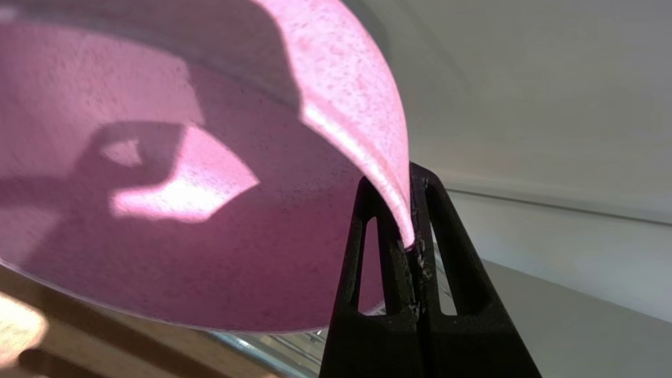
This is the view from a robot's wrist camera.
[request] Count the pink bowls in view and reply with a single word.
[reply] One
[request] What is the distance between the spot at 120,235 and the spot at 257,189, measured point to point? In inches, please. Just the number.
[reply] 2
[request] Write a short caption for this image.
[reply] A black gripper holds a pink bowl by its rim.
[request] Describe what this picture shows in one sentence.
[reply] A black gripper pinches the rim of a speckled pink bowl in bright light, with metal wires below it and a pale, smooth surface to the right.
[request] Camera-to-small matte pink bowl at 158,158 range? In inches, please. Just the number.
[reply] 7
